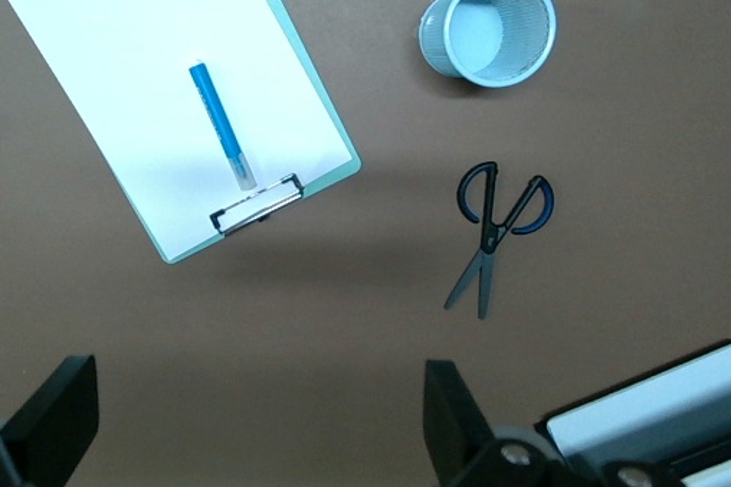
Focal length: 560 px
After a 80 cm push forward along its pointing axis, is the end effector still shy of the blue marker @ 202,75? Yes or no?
No.
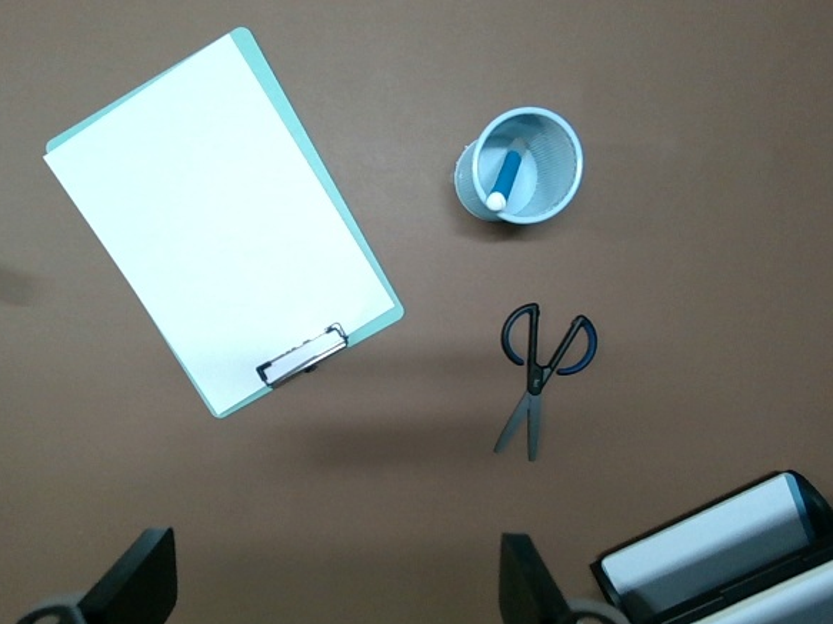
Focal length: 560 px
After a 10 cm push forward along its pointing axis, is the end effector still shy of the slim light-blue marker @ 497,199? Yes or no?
Yes.
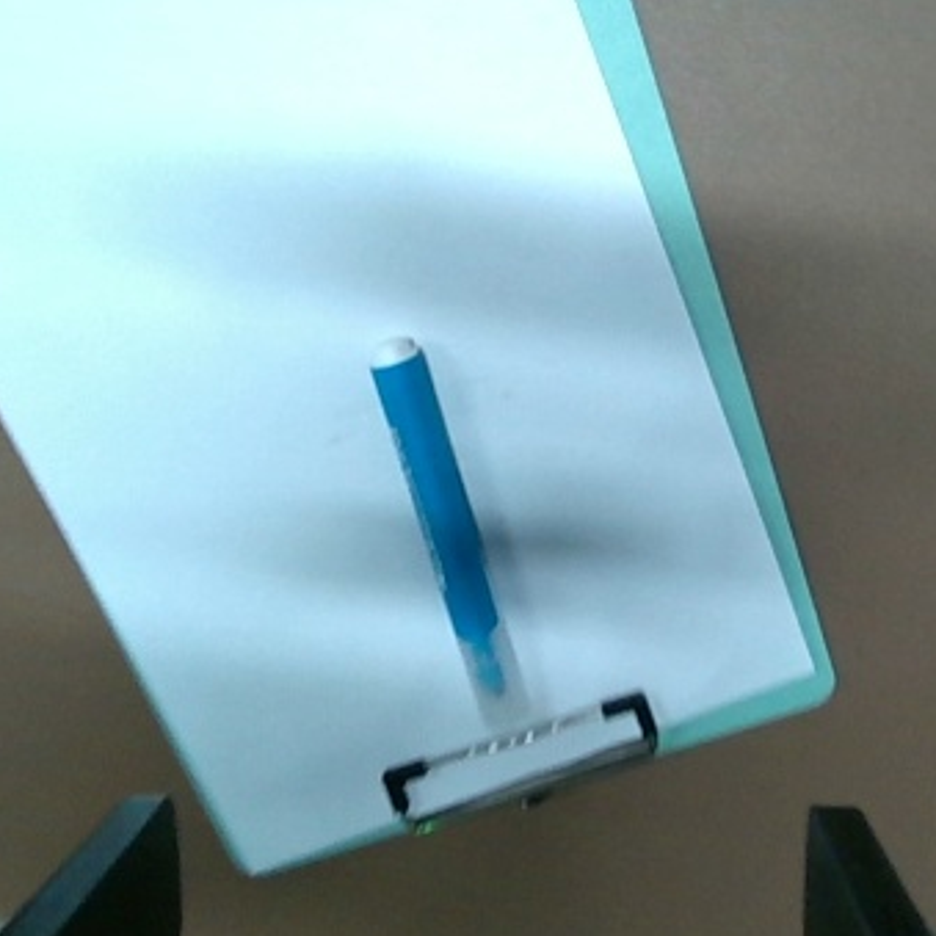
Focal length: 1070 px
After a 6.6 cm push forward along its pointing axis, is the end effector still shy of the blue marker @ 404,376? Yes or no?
Yes.
